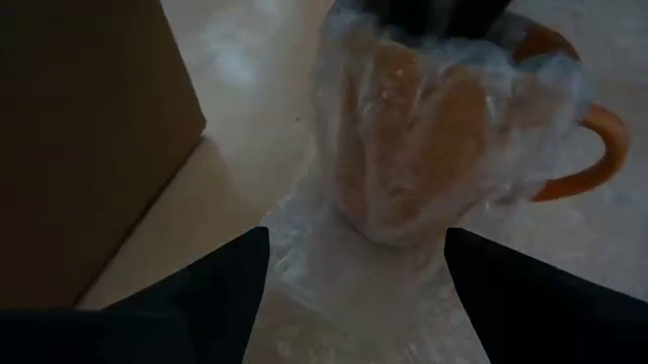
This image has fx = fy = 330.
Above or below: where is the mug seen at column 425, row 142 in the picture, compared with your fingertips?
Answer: Above.
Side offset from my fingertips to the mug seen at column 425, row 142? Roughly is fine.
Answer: Right 1 in.
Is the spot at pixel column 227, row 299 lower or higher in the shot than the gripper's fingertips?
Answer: Lower.
